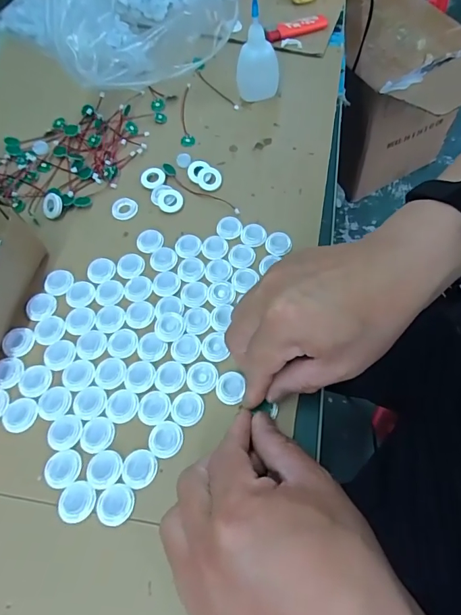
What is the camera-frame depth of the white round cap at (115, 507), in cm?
27.1
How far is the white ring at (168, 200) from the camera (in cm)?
39.8
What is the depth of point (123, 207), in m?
0.392
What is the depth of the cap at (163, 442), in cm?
29.2
